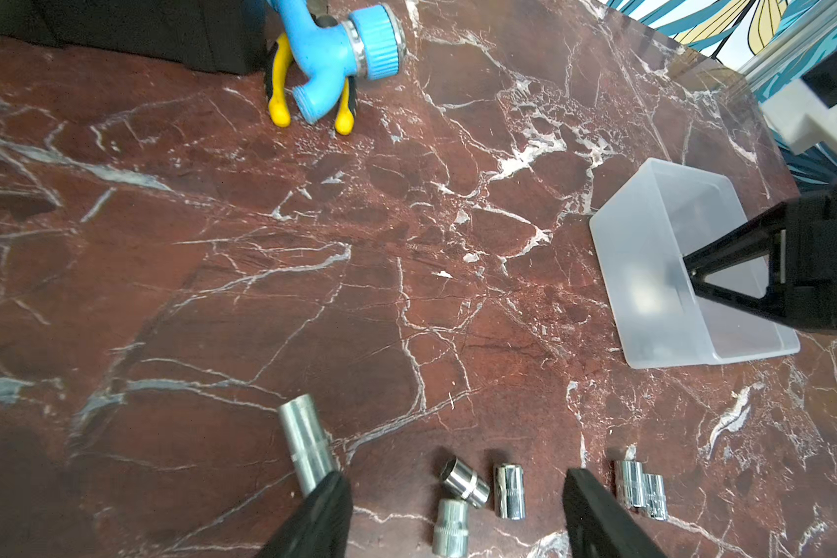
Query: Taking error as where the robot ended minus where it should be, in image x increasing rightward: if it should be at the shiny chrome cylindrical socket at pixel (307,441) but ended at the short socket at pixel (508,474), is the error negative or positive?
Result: Positive.
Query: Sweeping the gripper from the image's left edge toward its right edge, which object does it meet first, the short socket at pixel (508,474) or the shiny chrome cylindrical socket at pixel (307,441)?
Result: The shiny chrome cylindrical socket.
